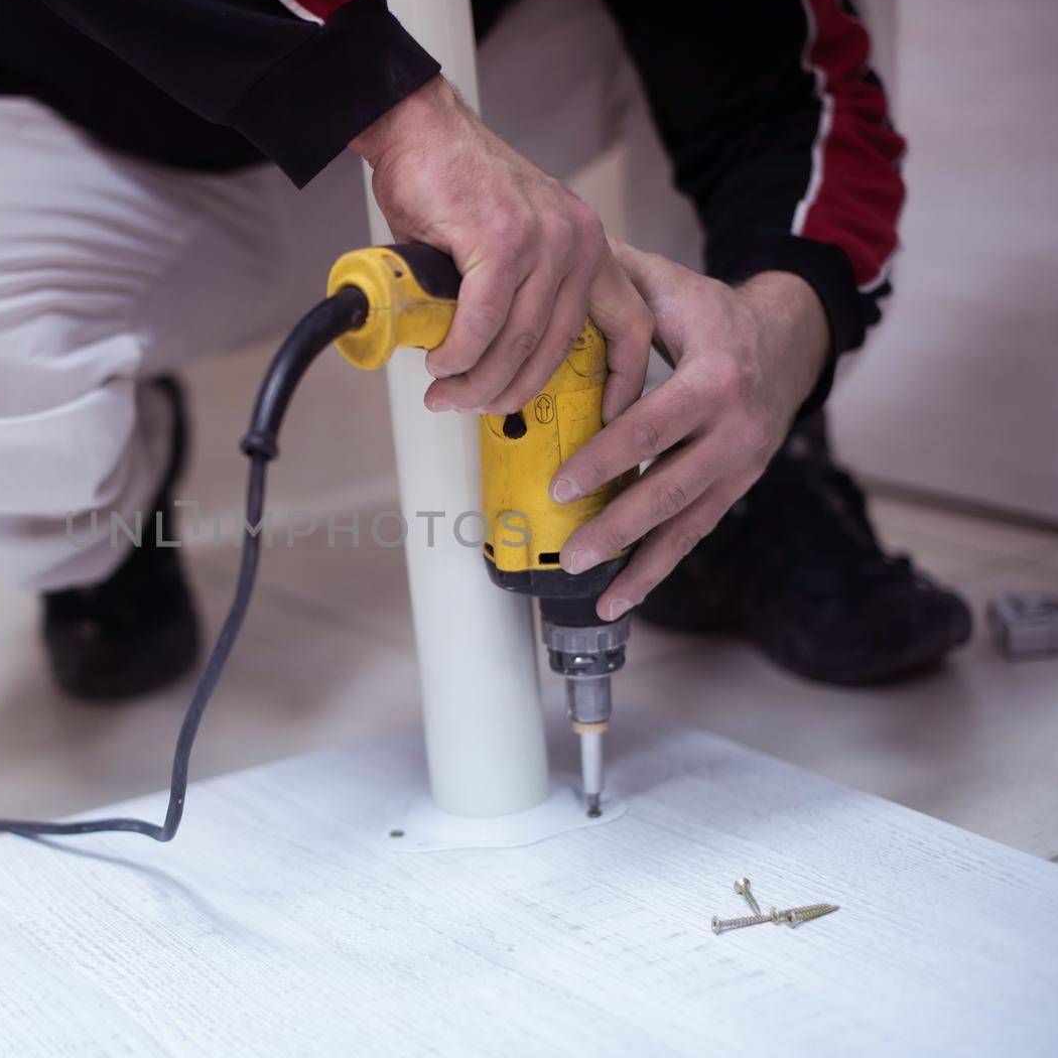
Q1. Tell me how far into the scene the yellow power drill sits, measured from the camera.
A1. The yellow power drill lies at roughly 104.5 cm from the camera.

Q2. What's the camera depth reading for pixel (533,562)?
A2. Looking through the camera, pixel (533,562) is about 105.5 cm away.

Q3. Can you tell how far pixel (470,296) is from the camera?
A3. Relative to the camera, pixel (470,296) sits at a depth of 97.5 cm.

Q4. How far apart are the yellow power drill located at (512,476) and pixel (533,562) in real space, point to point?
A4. From the yellow power drill located at (512,476) to pixel (533,562) it is 4.3 cm.

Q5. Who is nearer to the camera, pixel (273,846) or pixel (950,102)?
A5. Of pixel (273,846) and pixel (950,102), the lower depth value goes to pixel (273,846).

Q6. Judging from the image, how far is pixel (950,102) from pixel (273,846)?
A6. Between pixel (950,102) and pixel (273,846), the distance is 77.9 cm.

